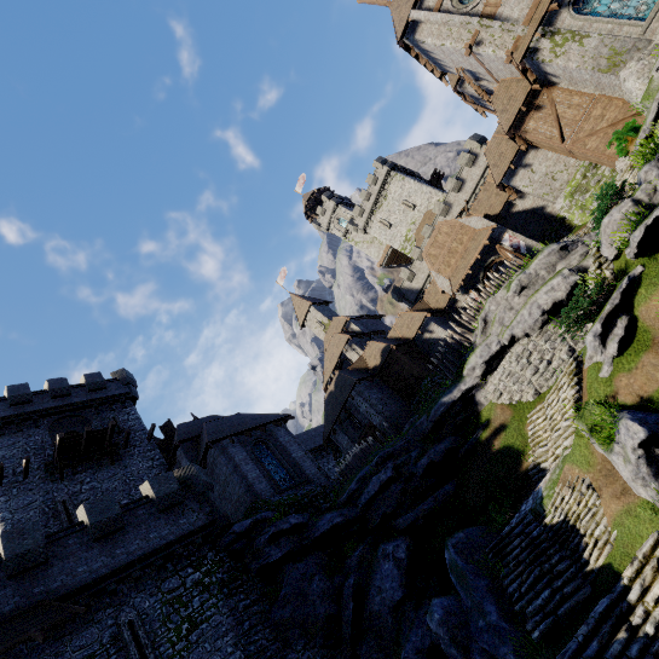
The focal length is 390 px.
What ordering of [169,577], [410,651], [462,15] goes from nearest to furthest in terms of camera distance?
[410,651] → [169,577] → [462,15]

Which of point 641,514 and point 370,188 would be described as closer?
point 641,514

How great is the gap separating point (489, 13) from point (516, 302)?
57.6 ft

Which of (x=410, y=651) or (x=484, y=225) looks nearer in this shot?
(x=410, y=651)

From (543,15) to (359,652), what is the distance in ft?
108

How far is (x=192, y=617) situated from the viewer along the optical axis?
16.9 m

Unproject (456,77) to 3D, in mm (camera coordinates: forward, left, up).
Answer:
(32862, -10934, 21809)

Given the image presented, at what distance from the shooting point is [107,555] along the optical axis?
17076 millimetres

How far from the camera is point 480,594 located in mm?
14129

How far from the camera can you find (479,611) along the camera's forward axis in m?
13.6

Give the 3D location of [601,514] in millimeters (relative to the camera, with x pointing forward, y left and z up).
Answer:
(11920, -7949, -5380)

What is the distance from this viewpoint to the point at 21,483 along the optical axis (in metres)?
23.8

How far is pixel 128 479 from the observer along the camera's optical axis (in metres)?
26.8

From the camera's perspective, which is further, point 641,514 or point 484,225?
point 484,225

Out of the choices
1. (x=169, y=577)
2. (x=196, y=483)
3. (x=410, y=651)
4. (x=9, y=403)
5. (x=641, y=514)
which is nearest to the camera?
(x=641, y=514)

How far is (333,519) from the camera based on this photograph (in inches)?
822

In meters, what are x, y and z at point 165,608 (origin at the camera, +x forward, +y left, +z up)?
(16.72, 7.00, -11.78)

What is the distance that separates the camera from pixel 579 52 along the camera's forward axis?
788 inches

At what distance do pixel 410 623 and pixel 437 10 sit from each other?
34.1 metres

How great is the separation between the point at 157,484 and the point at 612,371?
68.0 ft

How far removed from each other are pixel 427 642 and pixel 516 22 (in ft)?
103

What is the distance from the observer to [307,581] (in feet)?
62.2

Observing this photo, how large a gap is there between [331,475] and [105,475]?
24207mm
